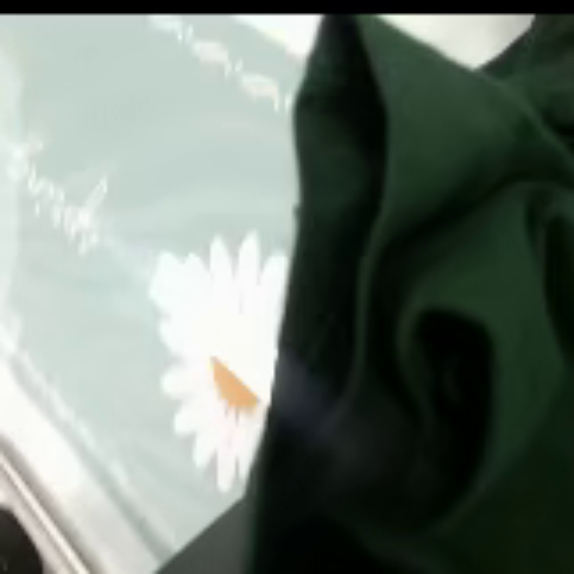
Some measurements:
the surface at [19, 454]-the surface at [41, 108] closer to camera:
the surface at [41, 108]
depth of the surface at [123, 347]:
17.9 inches
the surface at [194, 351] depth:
16.1 inches
